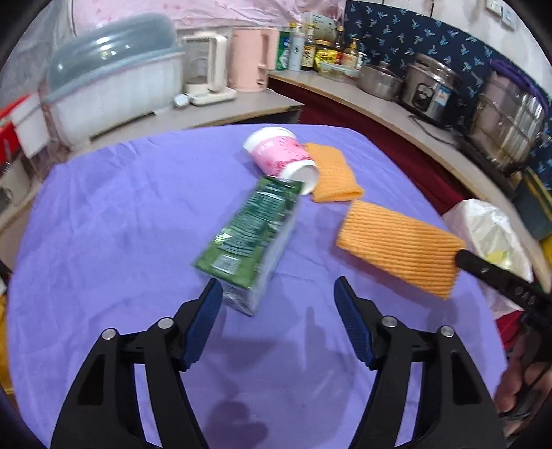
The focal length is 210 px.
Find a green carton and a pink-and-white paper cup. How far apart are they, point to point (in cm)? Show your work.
Green carton: at (252, 235), depth ≈ 14.6 cm
Pink-and-white paper cup: at (279, 155), depth ≈ 23.0 cm
Offset in the image plane ≈ 8.7 cm
Depth offset = 23.0 - 14.6 = 8.4 cm
Straight-line distance = √(offset in the image plane² + depth offset²) = √(8.7² + 8.4²) = 12.1 cm
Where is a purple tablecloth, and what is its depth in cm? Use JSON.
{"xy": [121, 207], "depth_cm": 20.7}
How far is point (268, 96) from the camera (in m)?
0.611
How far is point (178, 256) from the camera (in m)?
0.183
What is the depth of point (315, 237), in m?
0.223
